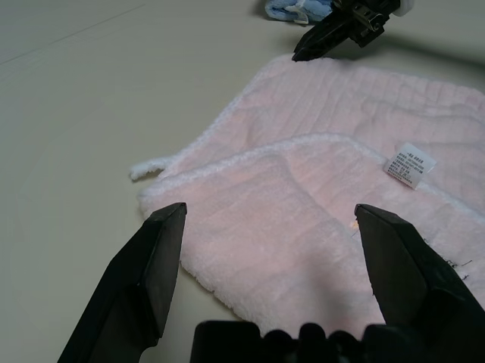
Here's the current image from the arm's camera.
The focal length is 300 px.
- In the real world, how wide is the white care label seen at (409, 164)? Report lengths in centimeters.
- 2.6 centimetres
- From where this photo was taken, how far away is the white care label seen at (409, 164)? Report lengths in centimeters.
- 22.9 centimetres
